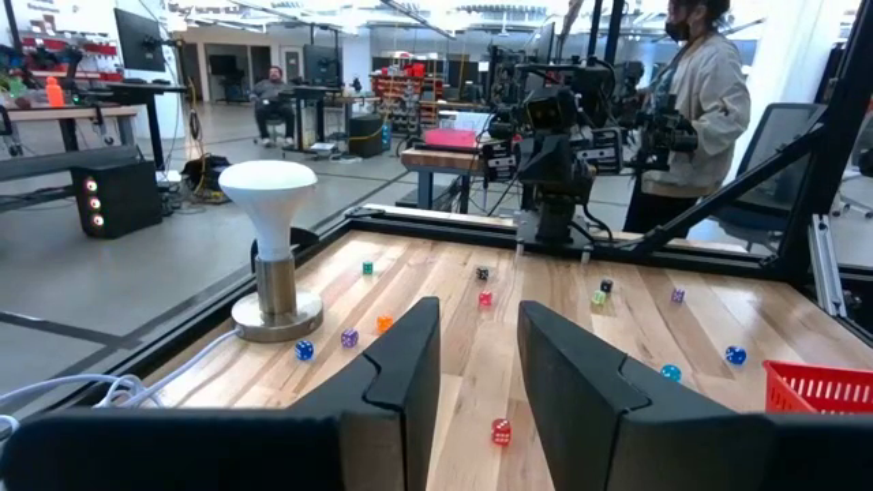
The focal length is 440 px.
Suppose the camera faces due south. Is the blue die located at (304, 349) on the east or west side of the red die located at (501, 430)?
East.
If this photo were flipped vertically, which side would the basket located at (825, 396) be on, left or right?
Right.
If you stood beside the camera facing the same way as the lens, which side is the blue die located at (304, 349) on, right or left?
Left.
